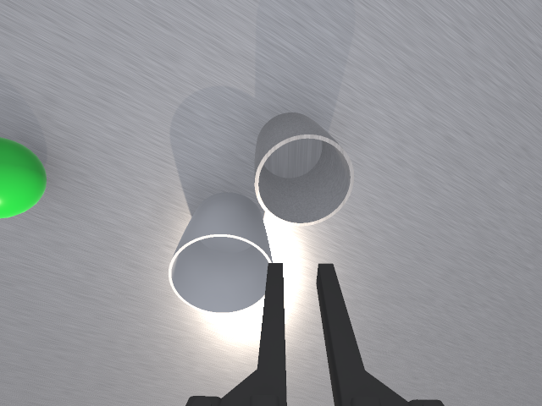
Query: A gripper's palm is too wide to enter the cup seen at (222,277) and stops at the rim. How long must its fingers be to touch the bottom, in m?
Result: About 0.06 m
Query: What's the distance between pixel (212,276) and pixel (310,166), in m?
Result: About 0.11 m
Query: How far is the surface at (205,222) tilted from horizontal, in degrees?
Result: About 87 deg
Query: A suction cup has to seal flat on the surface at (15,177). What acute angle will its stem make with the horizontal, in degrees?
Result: About 27 deg
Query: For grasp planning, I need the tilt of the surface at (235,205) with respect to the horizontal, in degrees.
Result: About 85 deg
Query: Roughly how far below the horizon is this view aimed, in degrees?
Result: About 62 deg
